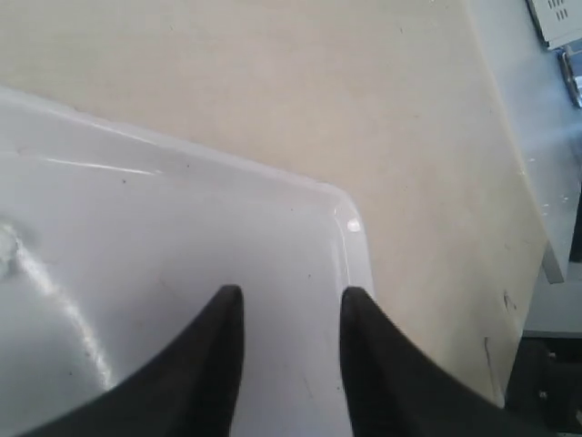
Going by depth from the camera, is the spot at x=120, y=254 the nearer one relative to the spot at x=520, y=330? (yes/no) yes
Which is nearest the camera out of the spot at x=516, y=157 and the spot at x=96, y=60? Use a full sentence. From the camera's viewpoint, the closer of the spot at x=516, y=157 and the spot at x=96, y=60 is the spot at x=96, y=60.
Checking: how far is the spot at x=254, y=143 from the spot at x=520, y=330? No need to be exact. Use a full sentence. distance from the spot at x=254, y=143 to the spot at x=520, y=330 is roughly 44 cm
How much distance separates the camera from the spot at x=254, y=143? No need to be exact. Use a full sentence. The distance between the camera and the spot at x=254, y=143 comes out to 26 cm.
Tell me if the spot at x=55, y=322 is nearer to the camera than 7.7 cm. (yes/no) no
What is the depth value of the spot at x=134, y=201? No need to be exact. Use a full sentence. The distance between the lens and the spot at x=134, y=201 is 19 cm.
